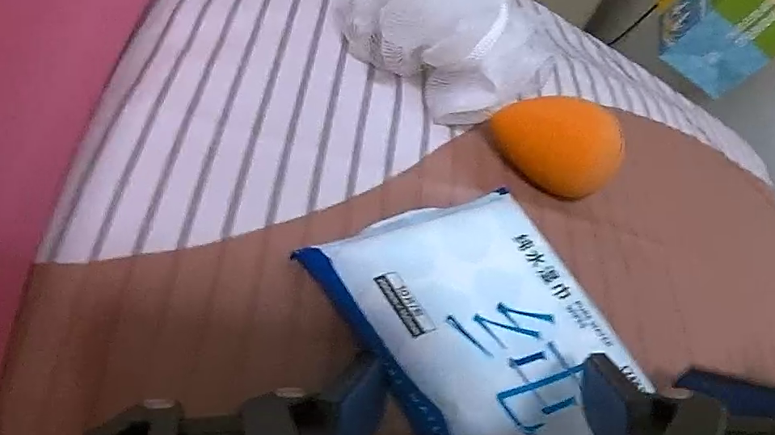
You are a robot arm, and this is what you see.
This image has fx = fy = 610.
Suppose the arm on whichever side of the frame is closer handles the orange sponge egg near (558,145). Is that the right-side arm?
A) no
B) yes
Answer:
B) yes
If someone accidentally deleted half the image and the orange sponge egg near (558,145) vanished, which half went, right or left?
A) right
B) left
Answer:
A) right
